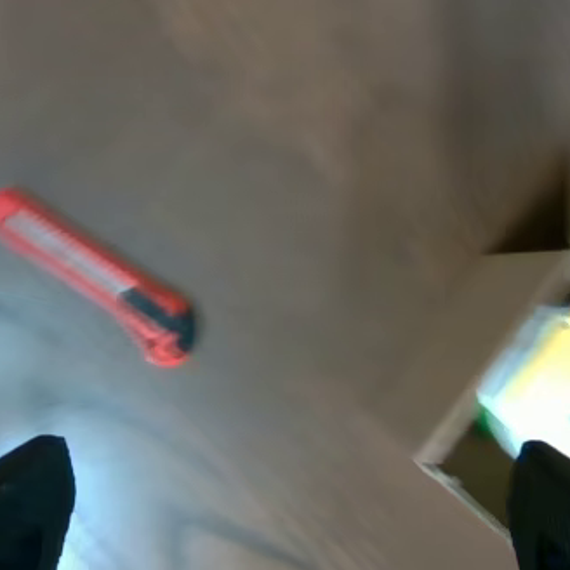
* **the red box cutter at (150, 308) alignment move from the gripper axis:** Left by 8.4 cm / down by 9.9 cm
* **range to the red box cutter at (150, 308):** 34.5 cm
